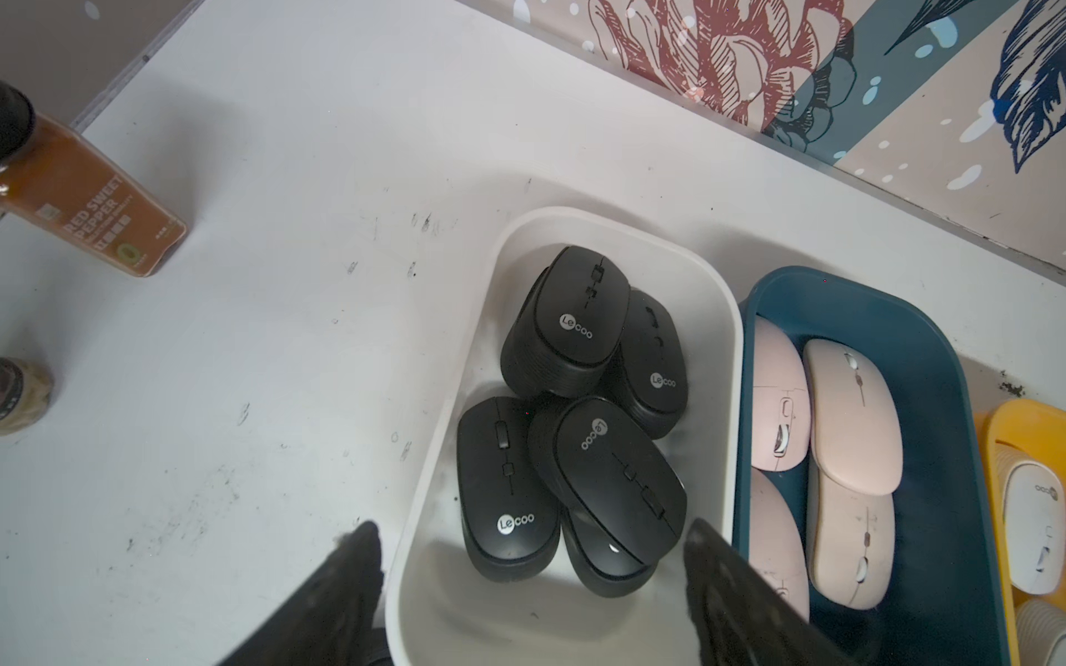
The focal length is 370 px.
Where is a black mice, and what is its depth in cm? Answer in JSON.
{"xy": [560, 343], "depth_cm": 20.7}
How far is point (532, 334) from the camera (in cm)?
21.2
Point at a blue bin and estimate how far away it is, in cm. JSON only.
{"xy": [938, 620], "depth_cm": 22.8}
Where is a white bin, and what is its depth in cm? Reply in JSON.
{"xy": [457, 618], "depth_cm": 21.3}
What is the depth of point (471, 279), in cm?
28.0
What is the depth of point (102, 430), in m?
0.214
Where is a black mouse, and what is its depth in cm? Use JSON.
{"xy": [508, 505], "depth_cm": 21.0}
